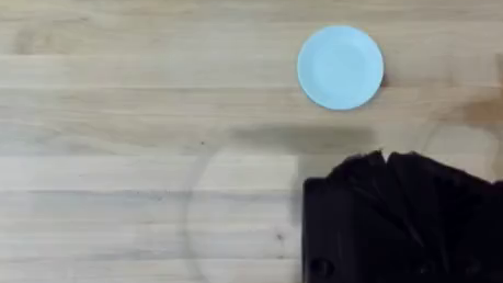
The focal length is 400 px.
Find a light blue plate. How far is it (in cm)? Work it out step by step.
Pixel: (340, 58)
Edges: (297, 68), (383, 68)
Span in pixels = 383 - 297 = 86 px
Physical span ≈ 11.4 cm
Distance from the camera = focal length * physical span / span in pixels = 400 * 11.4 / 86 = 53.0 cm
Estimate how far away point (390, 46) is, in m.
0.54
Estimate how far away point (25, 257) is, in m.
0.52
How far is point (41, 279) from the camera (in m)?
0.52
